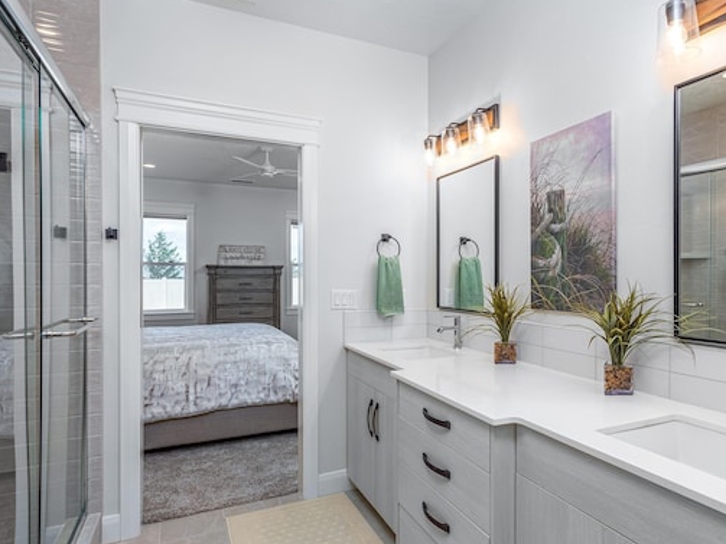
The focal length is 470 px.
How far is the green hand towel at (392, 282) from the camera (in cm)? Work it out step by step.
Edges: (390, 256), (390, 317)
Actual size ≈ 37.1 cm
Size in the image = 317 − 256 = 61 px
Distance from the camera = focal length × actual size / size in the image = 470 × 37.1 / 61 = 285.9 cm
